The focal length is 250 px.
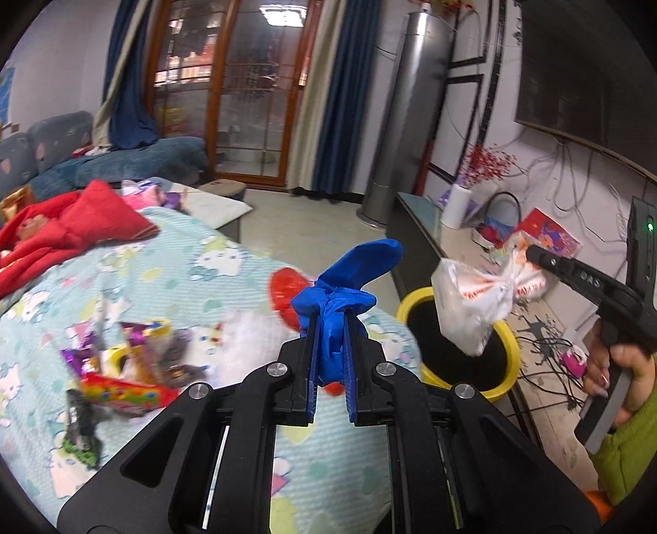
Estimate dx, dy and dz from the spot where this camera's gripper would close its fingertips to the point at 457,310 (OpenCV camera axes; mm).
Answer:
(101, 3, 47)

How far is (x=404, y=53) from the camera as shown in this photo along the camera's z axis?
1.301 m

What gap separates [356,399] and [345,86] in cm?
207.4

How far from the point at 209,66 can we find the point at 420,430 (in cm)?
277.0

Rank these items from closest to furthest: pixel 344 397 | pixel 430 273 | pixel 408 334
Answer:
1. pixel 344 397
2. pixel 408 334
3. pixel 430 273

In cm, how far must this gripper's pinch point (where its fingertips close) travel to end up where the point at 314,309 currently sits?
1.7

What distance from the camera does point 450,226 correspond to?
3.503 ft

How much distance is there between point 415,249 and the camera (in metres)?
1.081

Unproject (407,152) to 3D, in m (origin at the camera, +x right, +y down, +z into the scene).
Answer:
(0.588, -0.809, 1.691)

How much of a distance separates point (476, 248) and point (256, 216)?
145.6 centimetres

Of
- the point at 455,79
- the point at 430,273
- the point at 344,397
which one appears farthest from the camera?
the point at 455,79

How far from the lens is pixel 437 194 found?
167.7 centimetres

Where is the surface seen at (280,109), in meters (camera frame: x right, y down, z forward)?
(-0.443, -1.419, 2.018)

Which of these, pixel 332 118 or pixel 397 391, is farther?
pixel 332 118

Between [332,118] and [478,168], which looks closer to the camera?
[478,168]

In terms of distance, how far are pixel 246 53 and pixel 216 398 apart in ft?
8.781

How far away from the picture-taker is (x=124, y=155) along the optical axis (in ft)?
4.185

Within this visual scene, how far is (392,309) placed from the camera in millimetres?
1206

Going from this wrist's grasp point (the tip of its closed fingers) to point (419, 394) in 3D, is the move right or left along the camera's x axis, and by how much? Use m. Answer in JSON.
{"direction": "right", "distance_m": 0.026}

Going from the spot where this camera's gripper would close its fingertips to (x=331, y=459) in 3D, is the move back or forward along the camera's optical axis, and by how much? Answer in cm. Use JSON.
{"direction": "forward", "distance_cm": 3.9}

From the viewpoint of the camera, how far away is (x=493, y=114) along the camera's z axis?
1.005 meters

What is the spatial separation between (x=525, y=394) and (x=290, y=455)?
0.523 meters

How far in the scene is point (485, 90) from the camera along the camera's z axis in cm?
102.9

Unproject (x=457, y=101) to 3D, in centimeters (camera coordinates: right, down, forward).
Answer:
(92.2, -114.4, 136.9)

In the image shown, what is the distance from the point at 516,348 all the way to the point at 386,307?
33.44 inches

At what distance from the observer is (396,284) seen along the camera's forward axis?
4.348ft

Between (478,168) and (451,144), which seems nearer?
(478,168)
